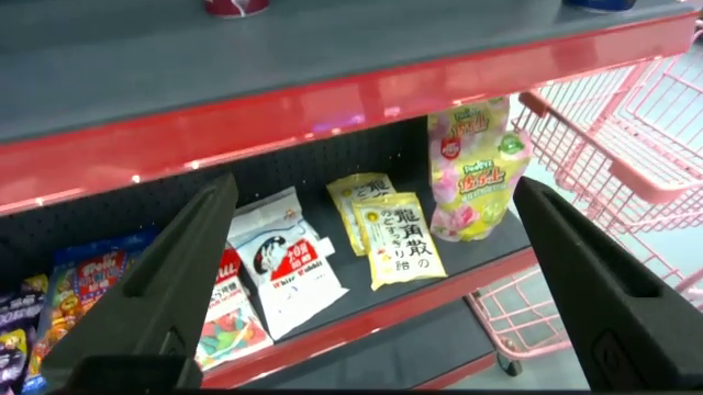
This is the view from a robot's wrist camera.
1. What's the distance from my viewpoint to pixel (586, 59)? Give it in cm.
Maybe 33.0 cm.
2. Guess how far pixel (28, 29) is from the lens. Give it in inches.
Depth: 13.5 in.
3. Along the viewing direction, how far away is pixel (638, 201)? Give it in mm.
Maybe 523 mm.
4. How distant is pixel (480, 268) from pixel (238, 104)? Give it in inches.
Estimated: 20.8 in.
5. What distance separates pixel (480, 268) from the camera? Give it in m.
About 0.636 m from the camera.
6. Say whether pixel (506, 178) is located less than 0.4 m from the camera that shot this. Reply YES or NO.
NO
